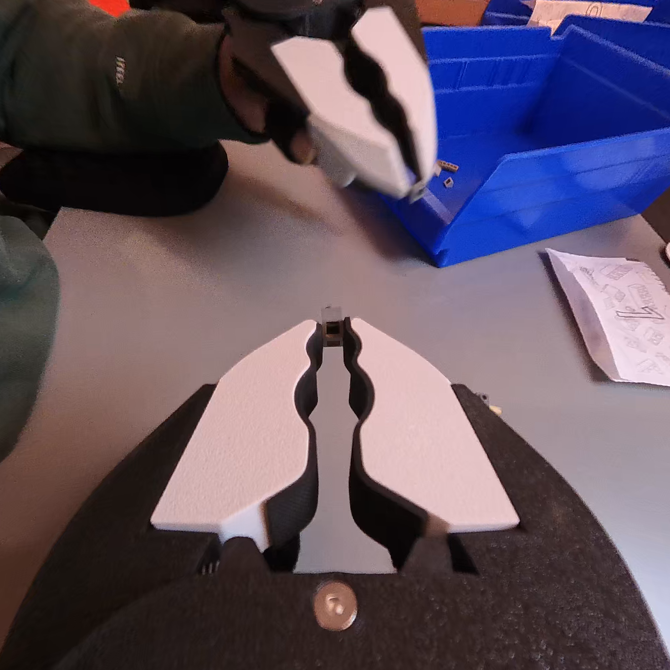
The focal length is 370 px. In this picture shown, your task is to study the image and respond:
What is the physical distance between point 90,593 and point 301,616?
3.2 cm

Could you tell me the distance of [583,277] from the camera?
0.999 feet

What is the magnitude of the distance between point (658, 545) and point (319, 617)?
24.2 cm

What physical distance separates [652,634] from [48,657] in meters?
0.08

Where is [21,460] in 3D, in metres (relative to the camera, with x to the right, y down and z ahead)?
(-0.162, 0.065, 0.187)

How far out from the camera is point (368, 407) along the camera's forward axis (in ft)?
0.29

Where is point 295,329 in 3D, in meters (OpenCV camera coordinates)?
(-0.013, -0.002, 0.119)

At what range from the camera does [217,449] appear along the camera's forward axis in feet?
0.25

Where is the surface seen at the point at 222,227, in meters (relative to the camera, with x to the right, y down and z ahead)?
(-0.095, -0.089, 0.311)

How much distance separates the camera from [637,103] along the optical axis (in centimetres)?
37.7

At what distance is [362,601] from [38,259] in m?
0.29

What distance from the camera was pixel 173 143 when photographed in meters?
0.33

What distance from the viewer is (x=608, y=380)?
259 millimetres

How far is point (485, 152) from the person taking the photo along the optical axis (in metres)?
0.43

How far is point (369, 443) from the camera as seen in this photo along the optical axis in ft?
0.26

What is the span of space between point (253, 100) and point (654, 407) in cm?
33.2

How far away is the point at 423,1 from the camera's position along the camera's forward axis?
1.937 ft
